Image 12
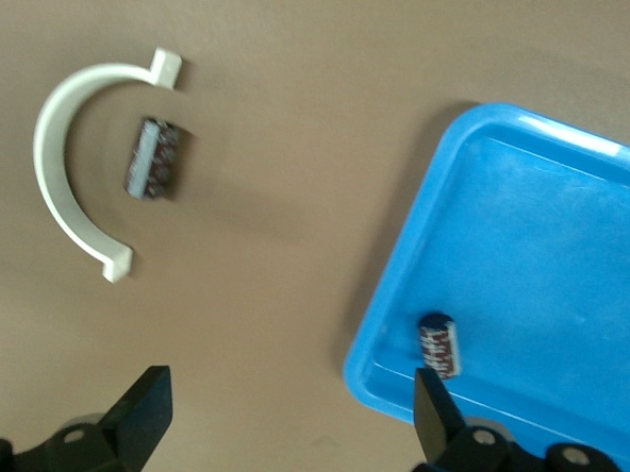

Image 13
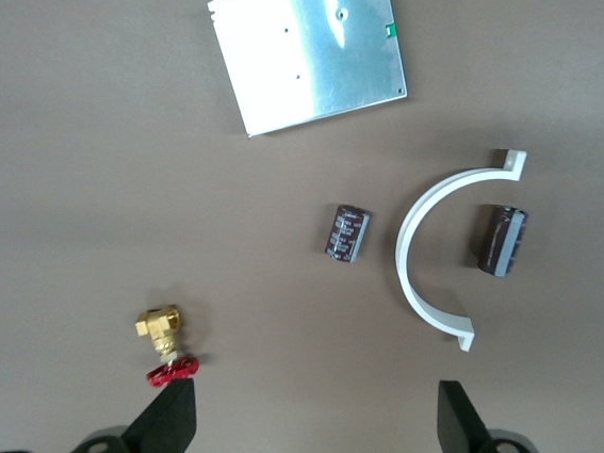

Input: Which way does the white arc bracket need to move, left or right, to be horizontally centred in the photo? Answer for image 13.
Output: left
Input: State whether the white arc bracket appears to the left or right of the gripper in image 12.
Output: left
